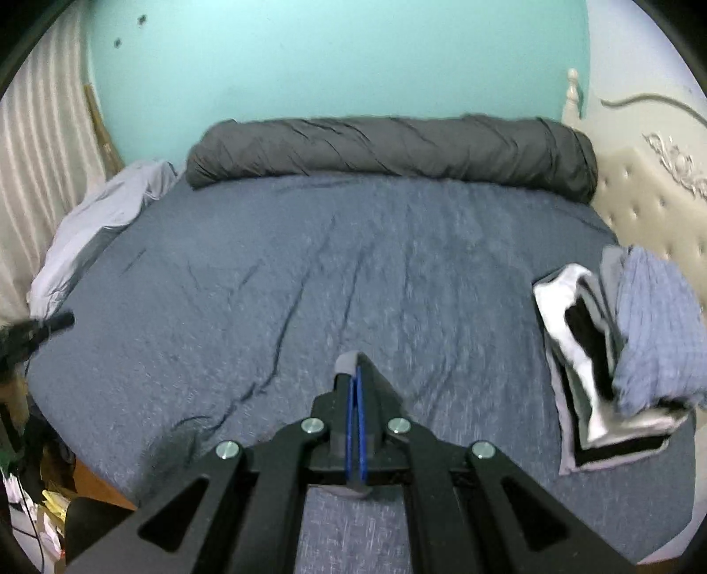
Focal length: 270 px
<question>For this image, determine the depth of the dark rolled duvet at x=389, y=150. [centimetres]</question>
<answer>87cm.</answer>
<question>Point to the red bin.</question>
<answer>No red bin in this image.</answer>
